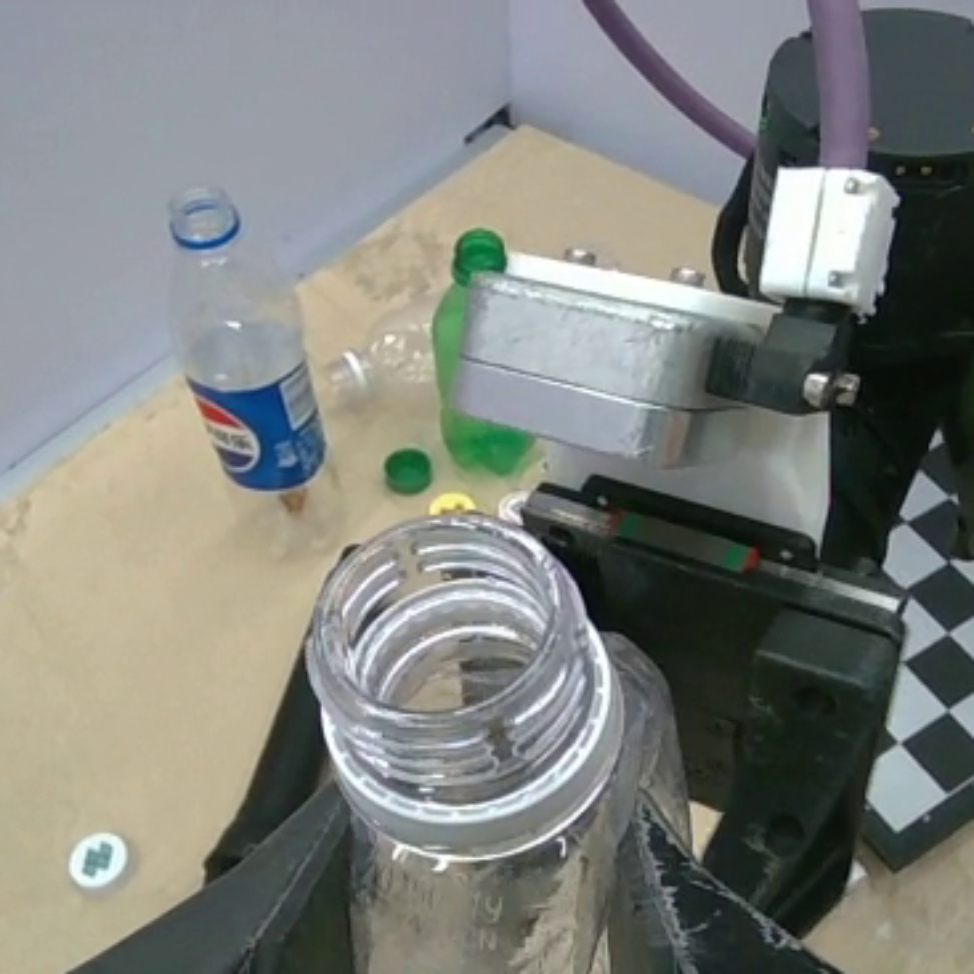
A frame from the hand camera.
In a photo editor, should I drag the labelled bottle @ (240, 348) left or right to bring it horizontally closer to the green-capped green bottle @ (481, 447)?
right

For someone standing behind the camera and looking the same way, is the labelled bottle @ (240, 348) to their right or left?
left

